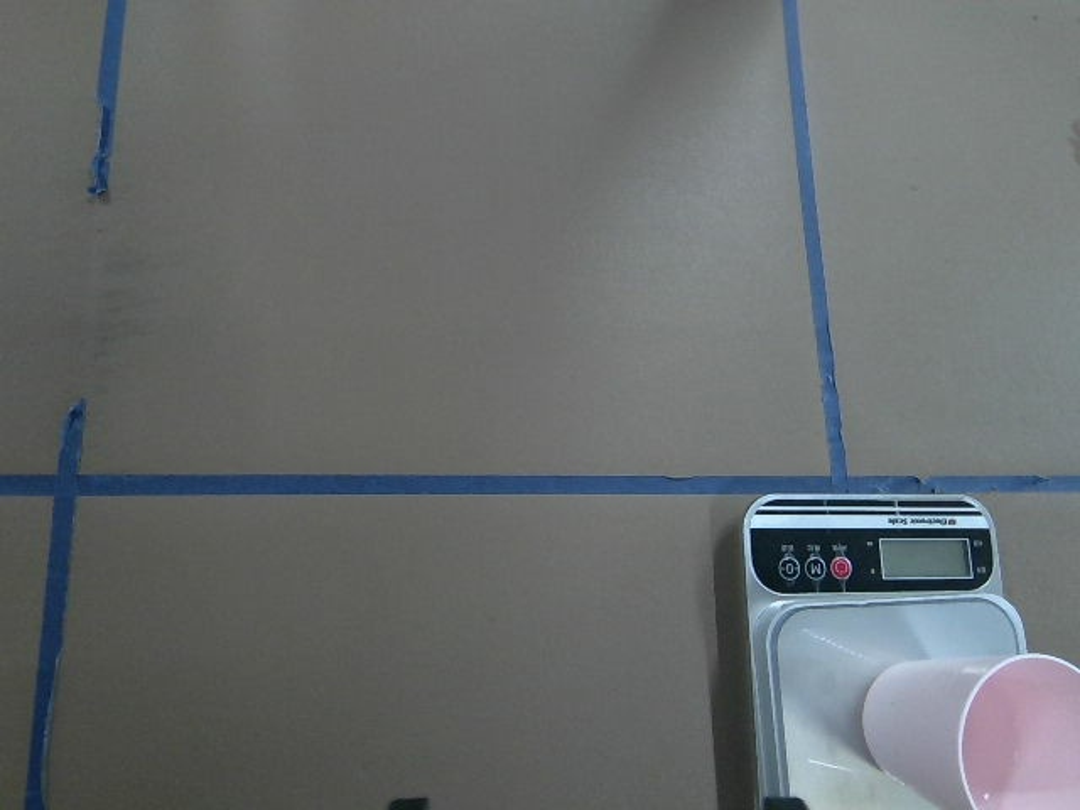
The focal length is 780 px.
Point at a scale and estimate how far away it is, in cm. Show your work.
Position in the image: (864, 583)
Endpoints: (750, 652), (1021, 652)
Size in the image = 1021 - 750 = 271 px
Real size ≈ 14.5 cm
Distance from the camera = focal length × real size / size in the image = 780 × 14.5 / 271 = 41.7 cm
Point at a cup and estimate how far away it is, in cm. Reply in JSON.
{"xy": [1009, 750], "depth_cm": 35.4}
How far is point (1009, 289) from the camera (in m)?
0.49
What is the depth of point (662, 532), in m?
0.42
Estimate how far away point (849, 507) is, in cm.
42.1
